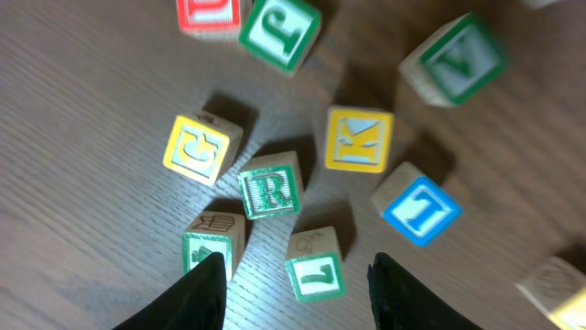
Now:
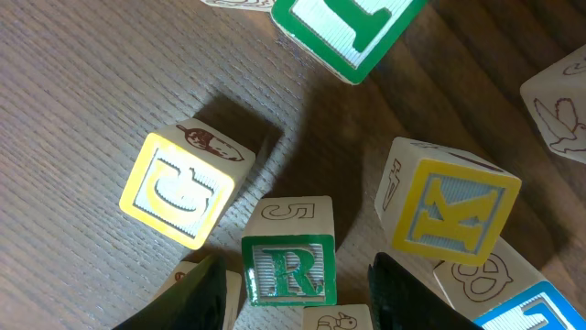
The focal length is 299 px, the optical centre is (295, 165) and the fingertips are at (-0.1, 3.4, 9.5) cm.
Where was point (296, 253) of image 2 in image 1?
[272, 179]
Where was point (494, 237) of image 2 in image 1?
[384, 151]
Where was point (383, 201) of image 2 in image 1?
[325, 146]
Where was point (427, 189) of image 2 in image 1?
[339, 127]
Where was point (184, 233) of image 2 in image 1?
[203, 175]
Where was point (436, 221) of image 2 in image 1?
[349, 146]
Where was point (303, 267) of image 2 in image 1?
[276, 187]
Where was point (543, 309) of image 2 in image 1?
[425, 195]
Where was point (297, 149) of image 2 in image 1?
[269, 122]
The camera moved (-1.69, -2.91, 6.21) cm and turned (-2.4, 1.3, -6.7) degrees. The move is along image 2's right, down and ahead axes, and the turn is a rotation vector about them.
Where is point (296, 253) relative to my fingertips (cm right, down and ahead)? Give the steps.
In image 1: (272, 179)
Lens distortion: small
With the camera's turn undone = (272, 179) rotated by (2.4, -1.3, 6.7) degrees = (264, 163)
Parallax in y = 163 - 253 = -90 px
Pixels from centre = 163 - 165 = -2 px
Depth = (focal length * move down - pixels from centre * move ahead) / parallax = (299 * (-2.91) - (-2) * 6.21) / (-90) = (-870.09 - (-12.42)) / (-90) = -857.67 / (-90) = 9.5 cm
Right of the camera = (x - centre x) * depth / focal length = (296 - 295) * 9.5 / 299 = 0.0 cm
Down from the camera = (y - centre y) * depth / focal length = (253 - 165) * 9.5 / 299 = 2.8 cm
Offset = (right, down, depth) - fingertips = (0.0, 2.8, 9.5) - (-0.1, 3.4, 9.5) = (0.1, -0.6, 0.0) cm
Between the fingers? yes
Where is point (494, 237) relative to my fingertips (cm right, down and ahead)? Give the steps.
In image 1: (384, 151)
Lens distortion: small
With the camera's turn undone = (384, 151) rotated by (2.4, -1.3, 6.7) degrees = (379, 149)
Parallax in x = 379 - 494 = -115 px
Pixels from centre = 379 - 295 = 84 px
Depth = (focal length * move right - pixels from centre * move ahead) / parallax = (299 * (-1.69) - 84 * 6.21) / (-115) = (-505.31 - 521.64) / (-115) = -1026.95 / (-115) = 8.9 cm
Right of the camera = (x - centre x) * depth / focal length = (494 - 295) * 8.9 / 299 = 5.9 cm
Down from the camera = (y - centre y) * depth / focal length = (237 - 165) * 8.9 / 299 = 2.1 cm
Offset = (right, down, depth) - fingertips = (5.9, 2.1, 8.9) - (-0.1, 3.4, 9.5) = (6.0, -1.3, -0.6) cm
Between the fingers? no
